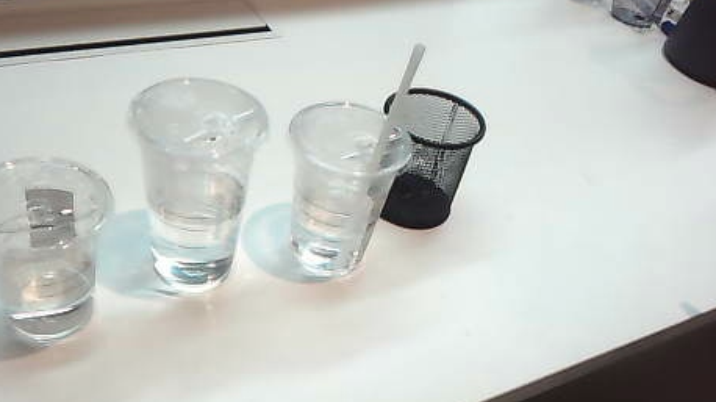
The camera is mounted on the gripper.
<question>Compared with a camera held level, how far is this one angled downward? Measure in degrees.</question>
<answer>38°</answer>
